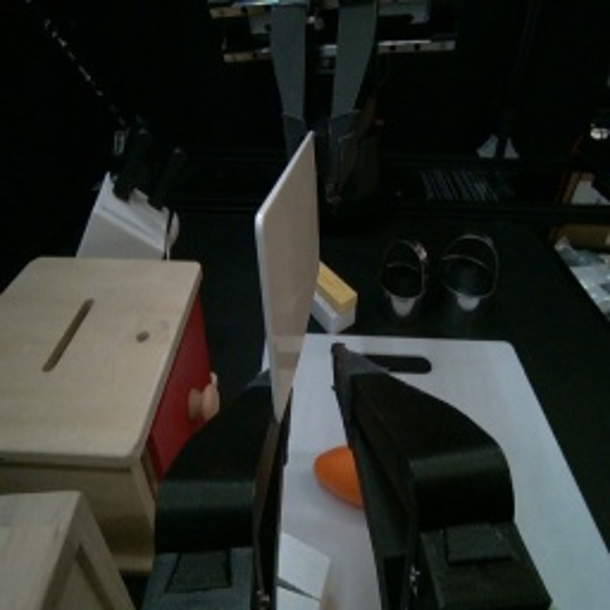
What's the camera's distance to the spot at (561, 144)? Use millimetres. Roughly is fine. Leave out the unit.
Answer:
748
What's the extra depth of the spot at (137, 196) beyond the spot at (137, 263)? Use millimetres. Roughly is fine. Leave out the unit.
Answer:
53
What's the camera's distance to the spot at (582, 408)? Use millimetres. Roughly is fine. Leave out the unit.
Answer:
346
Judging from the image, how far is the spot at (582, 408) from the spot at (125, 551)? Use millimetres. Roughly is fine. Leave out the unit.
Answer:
395
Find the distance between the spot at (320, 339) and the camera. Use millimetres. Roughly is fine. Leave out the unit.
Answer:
400
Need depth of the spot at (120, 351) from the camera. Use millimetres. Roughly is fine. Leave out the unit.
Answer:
235
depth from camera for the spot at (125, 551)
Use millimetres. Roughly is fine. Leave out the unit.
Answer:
246
